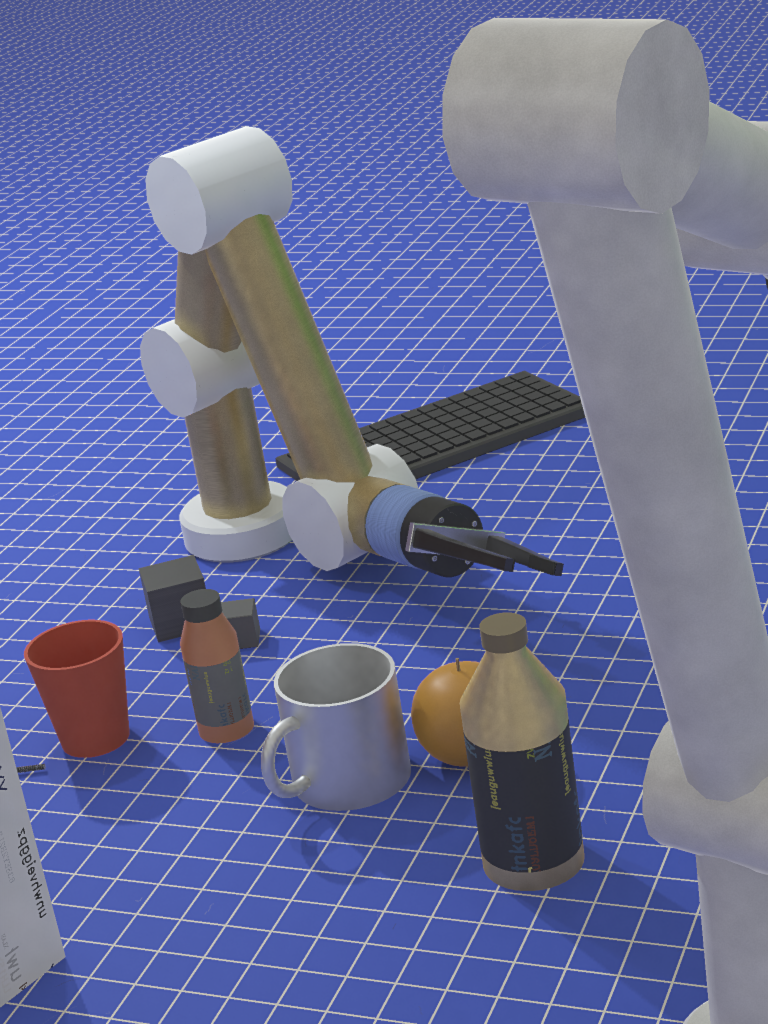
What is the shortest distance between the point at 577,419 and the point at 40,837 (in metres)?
0.780

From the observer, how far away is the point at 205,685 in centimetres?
150.5

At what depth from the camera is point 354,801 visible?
1416mm

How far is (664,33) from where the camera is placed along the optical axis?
2.496ft

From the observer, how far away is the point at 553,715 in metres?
1.257

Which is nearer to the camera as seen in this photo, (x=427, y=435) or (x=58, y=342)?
(x=427, y=435)

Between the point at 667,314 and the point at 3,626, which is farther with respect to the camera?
the point at 3,626

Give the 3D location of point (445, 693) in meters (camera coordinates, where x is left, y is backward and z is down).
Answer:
(-0.044, -1.415, 0.130)

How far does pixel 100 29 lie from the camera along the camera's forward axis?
4.254 m

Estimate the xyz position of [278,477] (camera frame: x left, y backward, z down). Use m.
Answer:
(0.105, -1.969, -0.034)

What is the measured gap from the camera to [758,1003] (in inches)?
41.27

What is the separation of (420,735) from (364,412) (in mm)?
715

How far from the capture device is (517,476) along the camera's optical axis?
189.2 cm

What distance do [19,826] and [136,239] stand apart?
1645 mm

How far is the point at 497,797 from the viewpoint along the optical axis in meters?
1.277

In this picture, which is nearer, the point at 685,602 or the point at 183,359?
the point at 685,602

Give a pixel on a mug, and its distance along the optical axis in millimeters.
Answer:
[342,736], 1392 millimeters

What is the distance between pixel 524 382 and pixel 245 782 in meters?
0.722

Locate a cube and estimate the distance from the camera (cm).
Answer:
[243,621], 164.7 cm
